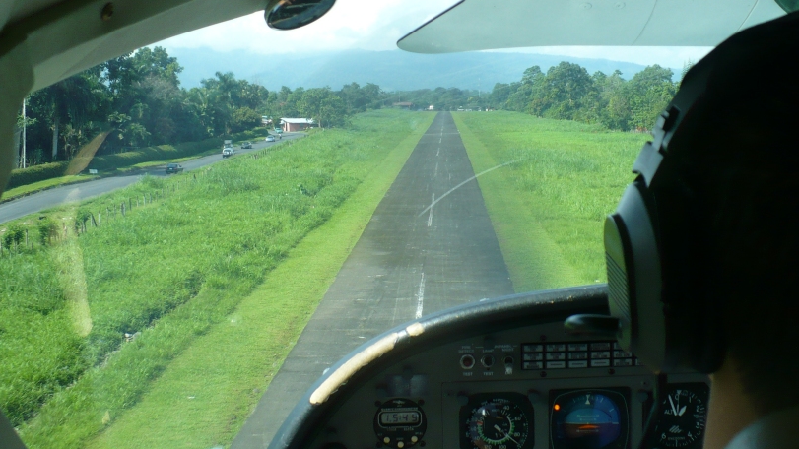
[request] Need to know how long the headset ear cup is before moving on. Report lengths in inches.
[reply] Along its longest axis, the headset ear cup measures 4.0 inches.
